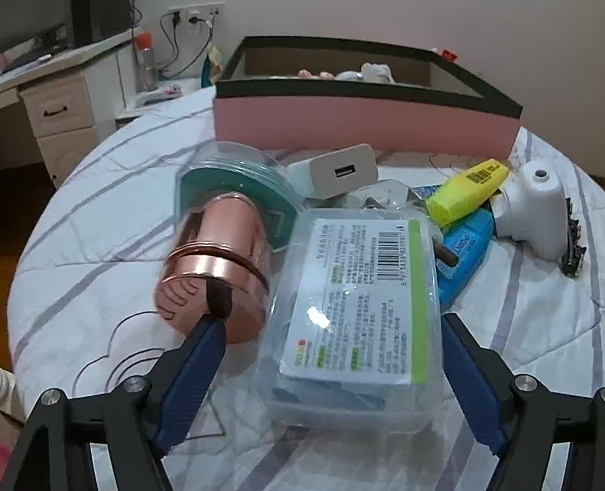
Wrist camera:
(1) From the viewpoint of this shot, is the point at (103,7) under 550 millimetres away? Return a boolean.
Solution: False
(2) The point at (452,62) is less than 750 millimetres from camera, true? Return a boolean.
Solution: True
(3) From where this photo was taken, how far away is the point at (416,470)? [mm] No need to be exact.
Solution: 90
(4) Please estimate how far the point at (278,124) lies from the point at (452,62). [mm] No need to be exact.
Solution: 280
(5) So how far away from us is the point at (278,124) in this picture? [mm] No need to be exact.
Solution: 236
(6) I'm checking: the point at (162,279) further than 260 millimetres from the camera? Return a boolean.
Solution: False
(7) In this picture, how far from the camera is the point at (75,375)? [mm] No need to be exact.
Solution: 107
